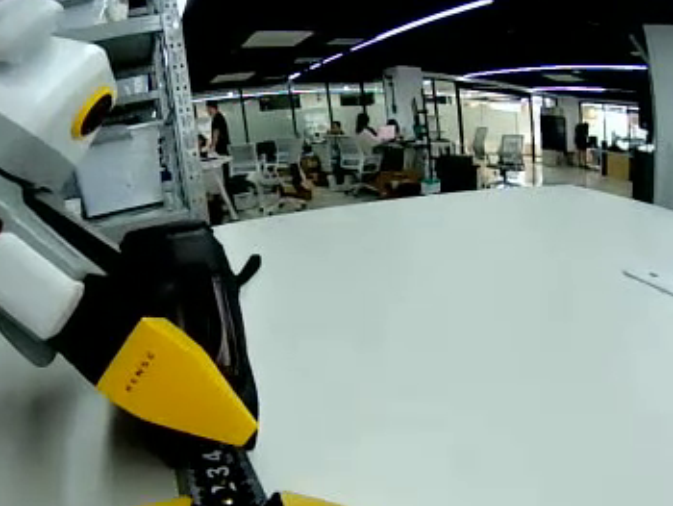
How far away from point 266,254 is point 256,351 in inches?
7.76

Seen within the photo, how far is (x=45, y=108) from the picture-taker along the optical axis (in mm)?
112

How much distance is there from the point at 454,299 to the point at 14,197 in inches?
10.39

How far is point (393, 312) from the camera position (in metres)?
0.264

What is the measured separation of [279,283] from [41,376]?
195 mm

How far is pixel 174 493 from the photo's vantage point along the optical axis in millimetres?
118

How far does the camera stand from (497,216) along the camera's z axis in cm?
54.5

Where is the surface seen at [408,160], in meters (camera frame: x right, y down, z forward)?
(0.976, -1.207, 5.218)

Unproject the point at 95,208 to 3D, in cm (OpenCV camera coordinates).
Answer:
(-68.2, -14.6, 102.1)

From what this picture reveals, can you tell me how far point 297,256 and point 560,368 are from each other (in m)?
0.268

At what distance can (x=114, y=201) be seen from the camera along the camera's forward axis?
104.8 cm

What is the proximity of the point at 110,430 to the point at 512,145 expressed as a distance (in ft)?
20.069

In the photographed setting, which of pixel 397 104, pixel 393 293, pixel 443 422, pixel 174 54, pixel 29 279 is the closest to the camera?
pixel 29 279

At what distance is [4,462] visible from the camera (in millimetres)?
116

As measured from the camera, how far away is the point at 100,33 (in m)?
0.779

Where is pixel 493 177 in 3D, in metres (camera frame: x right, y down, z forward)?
(2.148, -1.035, 5.177)

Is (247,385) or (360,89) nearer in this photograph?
(247,385)

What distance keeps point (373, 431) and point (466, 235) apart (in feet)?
1.108

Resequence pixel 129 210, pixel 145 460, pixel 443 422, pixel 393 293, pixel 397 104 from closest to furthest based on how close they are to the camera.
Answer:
pixel 145 460, pixel 443 422, pixel 393 293, pixel 129 210, pixel 397 104

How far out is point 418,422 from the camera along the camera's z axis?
157 mm

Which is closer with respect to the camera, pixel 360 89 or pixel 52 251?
pixel 52 251

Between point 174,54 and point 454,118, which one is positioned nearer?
point 174,54

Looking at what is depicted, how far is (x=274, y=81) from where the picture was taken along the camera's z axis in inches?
226.06
